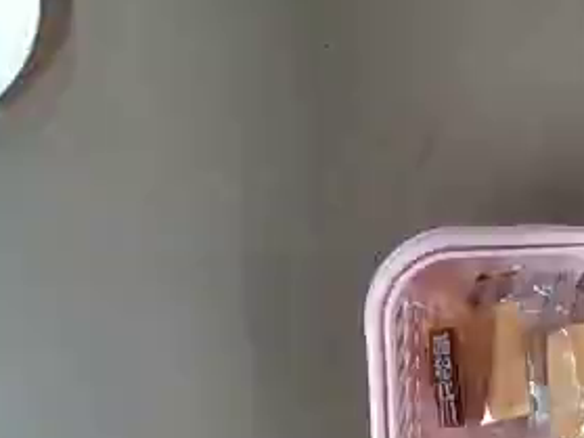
- How far does the camera sit from point (197,309) (inches)?
- Approx. 23.6in.
- What's the depth of point (145,84) in this frame (inches)?
- Approx. 23.5in.
- Identify whichever of point (218,126) and point (438,239) lies farther from the camera.
- Point (218,126).
- Find the distance between point (392,395) and the camera. Answer in inches.
- Approx. 16.5in.
- How far is point (530,91) from me, looking through this camera (inches)?
- Approx. 21.4in.
- What is the direct line distance between point (438,239) and point (197,309) (inches)?
- Approx. 9.6in.
